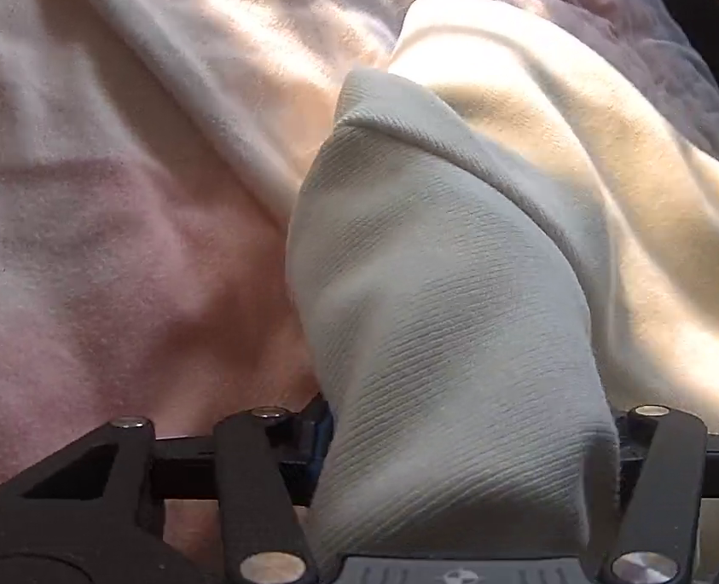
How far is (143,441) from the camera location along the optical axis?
97 mm

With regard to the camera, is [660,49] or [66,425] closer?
[66,425]

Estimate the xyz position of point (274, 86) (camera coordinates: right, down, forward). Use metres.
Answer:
(-0.031, -0.070, 0.212)

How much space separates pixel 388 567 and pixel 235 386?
10.6 cm

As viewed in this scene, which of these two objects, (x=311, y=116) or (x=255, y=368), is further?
(x=311, y=116)

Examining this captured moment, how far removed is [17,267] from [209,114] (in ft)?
0.25

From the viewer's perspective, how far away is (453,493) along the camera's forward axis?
0.09 m

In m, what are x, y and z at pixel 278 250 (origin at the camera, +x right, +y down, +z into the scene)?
(-0.025, -0.012, 0.192)

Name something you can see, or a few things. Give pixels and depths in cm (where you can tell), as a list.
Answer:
- pink bed cover (29, 62): 15.1 cm
- cream knit garment (542, 182)

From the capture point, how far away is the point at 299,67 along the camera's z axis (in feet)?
0.73

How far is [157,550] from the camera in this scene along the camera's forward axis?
6.7cm

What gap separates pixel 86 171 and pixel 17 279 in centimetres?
3.6

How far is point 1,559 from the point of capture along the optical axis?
6.2cm

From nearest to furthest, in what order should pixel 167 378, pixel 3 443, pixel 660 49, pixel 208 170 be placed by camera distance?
pixel 3 443 → pixel 167 378 → pixel 208 170 → pixel 660 49

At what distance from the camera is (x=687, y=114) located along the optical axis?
1.750 feet

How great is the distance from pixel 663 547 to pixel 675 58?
2.055 feet

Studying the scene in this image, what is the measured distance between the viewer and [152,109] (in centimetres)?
17.6

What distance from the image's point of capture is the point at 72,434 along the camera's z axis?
13.2 cm
